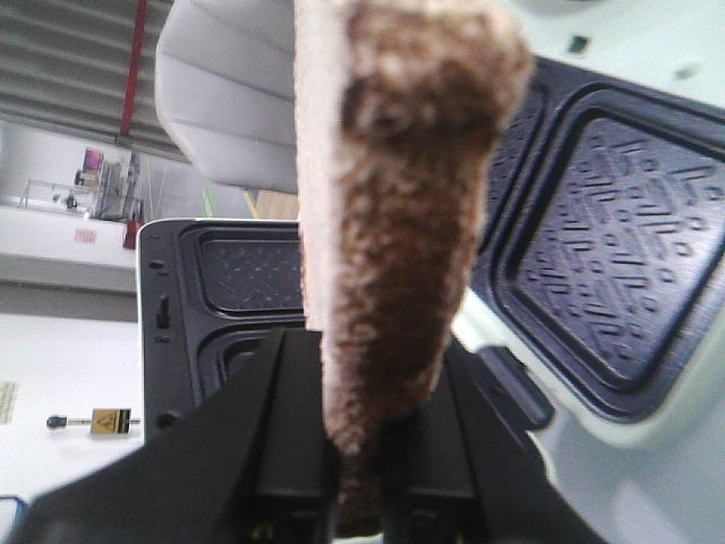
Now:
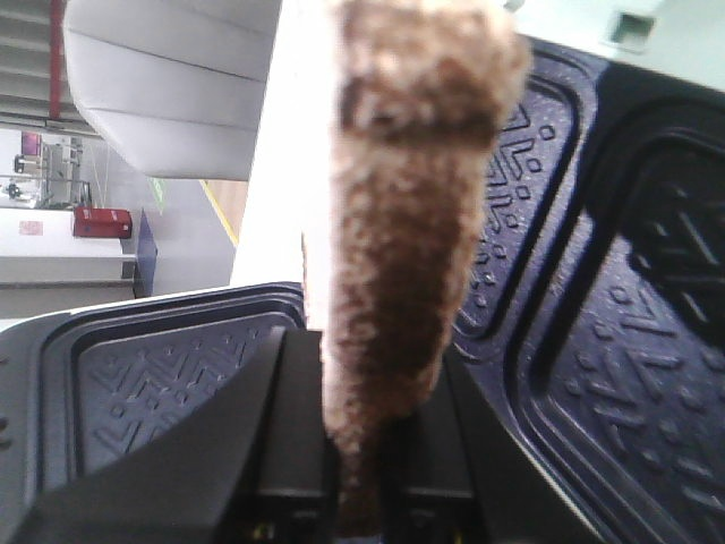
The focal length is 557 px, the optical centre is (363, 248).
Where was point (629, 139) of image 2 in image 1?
[573, 112]
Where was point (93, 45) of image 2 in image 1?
[179, 66]
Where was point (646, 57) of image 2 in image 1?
[586, 60]
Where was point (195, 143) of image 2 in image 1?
[255, 157]
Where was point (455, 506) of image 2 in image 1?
on the gripper
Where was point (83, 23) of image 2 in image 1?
[173, 47]
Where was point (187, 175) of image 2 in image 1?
[246, 184]
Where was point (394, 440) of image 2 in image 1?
on the gripper
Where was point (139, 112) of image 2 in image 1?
[211, 127]
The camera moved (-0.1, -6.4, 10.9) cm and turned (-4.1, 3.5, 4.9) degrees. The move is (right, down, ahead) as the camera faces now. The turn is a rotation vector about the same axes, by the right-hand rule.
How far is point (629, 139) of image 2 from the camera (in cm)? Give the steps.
In image 1: (573, 112)
Lens distortion: small
Corrected for the turn = (573, 112) rotated by (4.1, -3.5, -4.9) degrees = (525, 56)
Shift in x = 525 − 629 = -104 px
Pixels from centre = 525 − 363 = 162 px
Depth = (focal length × move right − pixels from centre × move ahead) ÷ shift = (557 × (-0.1) − 162 × 10.9) ÷ (-104) = (-55.7 − 1765.8) ÷ (-104) = -1821.5 ÷ (-104) = 17.5 cm
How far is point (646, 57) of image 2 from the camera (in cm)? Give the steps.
In image 1: (586, 60)
Lens distortion: small
Corrected for the turn = (586, 60) rotated by (4.1, -3.5, -4.9) degrees = (535, 2)
Shift in x = 535 − 646 = -111 px
Pixels from centre = 535 − 363 = 172 px
Depth = (focal length × move right − pixels from centre × move ahead) ÷ shift = (557 × (-0.1) − 172 × 10.9) ÷ (-111) = (-55.7 − 1874.8) ÷ (-111) = -1930.5 ÷ (-111) = 17.4 cm
